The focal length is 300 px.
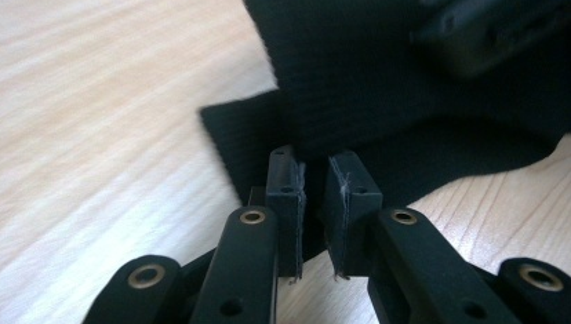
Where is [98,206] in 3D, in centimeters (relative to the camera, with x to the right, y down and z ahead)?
(-7.1, 1.7, 11.2)

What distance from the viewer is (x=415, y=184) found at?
0.107 m

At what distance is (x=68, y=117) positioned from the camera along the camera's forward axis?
0.129 meters

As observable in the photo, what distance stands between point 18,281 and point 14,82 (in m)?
0.092

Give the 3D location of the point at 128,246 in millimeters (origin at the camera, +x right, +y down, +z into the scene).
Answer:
(-56, 30, 106)

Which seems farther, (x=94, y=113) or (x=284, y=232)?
(x=94, y=113)

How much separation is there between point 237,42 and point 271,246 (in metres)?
0.131

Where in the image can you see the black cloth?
[375,120]

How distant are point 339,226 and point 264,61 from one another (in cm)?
10.8

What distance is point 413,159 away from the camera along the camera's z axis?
10.9cm

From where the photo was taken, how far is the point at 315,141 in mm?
88

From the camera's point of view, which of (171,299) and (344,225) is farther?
(344,225)

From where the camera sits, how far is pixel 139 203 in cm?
11.4

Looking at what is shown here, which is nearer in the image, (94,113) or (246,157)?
(246,157)

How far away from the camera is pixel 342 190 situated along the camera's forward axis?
71 millimetres

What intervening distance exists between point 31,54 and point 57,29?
19 mm

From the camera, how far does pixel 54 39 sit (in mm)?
149

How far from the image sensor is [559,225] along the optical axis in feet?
0.403
